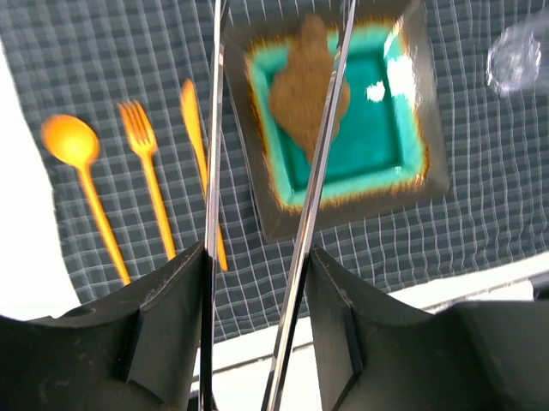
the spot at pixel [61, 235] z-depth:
31.9cm
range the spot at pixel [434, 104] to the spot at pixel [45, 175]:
38.7cm
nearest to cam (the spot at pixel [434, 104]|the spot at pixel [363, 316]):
the spot at pixel [363, 316]
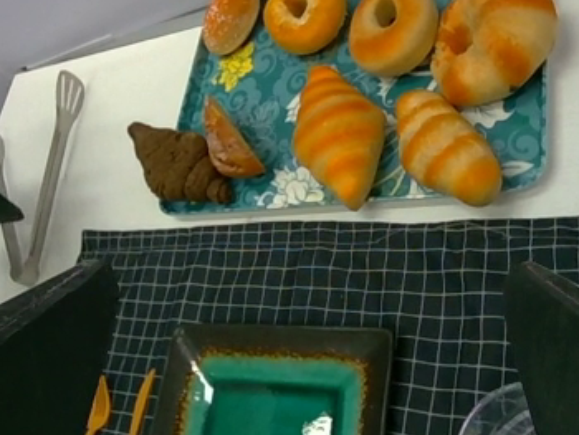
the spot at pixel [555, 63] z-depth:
50.2cm
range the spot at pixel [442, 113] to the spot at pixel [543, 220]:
10.9cm
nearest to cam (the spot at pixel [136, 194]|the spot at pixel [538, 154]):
the spot at pixel [538, 154]
